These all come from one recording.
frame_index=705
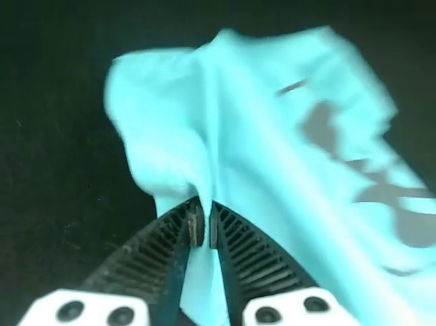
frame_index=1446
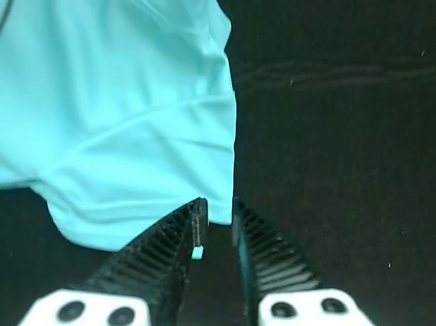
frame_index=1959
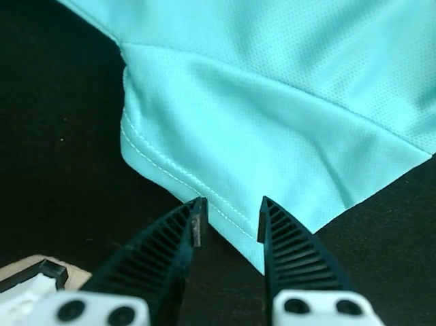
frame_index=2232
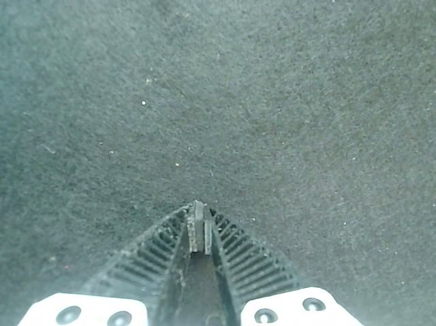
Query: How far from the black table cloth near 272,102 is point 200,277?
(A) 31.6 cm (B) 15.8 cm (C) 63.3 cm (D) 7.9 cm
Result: (D) 7.9 cm
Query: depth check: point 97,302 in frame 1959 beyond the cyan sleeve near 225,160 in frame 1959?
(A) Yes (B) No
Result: (B) No
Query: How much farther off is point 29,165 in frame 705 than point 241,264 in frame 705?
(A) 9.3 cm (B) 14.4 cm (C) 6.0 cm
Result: (A) 9.3 cm
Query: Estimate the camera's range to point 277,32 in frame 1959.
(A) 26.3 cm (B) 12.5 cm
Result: (B) 12.5 cm
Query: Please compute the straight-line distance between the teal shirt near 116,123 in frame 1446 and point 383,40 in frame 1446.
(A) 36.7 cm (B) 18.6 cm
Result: (B) 18.6 cm
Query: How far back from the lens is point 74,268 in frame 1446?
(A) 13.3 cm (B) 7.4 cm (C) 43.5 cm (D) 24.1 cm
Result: (D) 24.1 cm
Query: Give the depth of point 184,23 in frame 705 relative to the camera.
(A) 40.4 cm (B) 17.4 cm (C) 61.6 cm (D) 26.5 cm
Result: (B) 17.4 cm
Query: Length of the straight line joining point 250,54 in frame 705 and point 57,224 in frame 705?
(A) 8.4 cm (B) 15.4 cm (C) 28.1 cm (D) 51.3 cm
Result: (B) 15.4 cm
